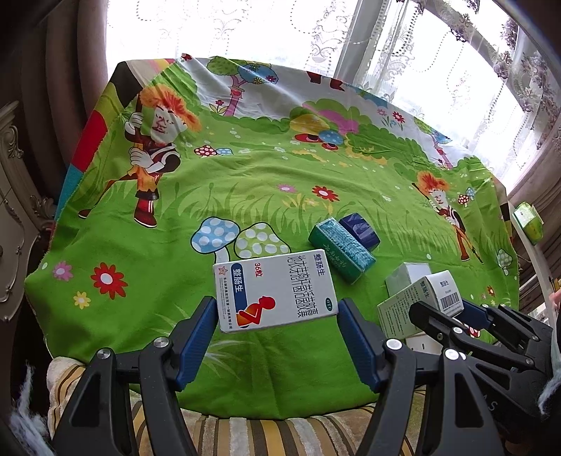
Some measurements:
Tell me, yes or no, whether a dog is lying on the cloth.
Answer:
No, there's no dog.
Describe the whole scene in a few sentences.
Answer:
A black two-fingered gripper holds a white box with a red figure and dark lettering above a bright green cloth printed with cartoon characters, mushrooms and flowers. A teal box and a dark blue item lie on the cloth, and another black gripper at the right is beside some white boxes. Sheer patterned curtains hang in front of bright windows in the background.
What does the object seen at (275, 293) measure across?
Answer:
roughly 39 millimetres
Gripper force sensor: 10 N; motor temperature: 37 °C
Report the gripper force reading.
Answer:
The gripper force reading is 10 N.
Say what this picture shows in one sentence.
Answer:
Black robotic grippers are handling small boxes over a colourful cartoon-print cloth in a room with lace-like curtains.
